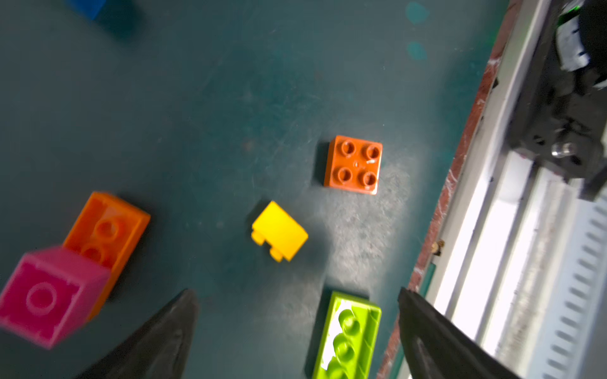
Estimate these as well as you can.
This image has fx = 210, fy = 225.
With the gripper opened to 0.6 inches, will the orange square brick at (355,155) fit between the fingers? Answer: no
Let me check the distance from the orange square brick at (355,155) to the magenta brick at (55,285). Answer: roughly 6.7 inches
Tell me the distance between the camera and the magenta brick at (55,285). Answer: roughly 4.1 inches
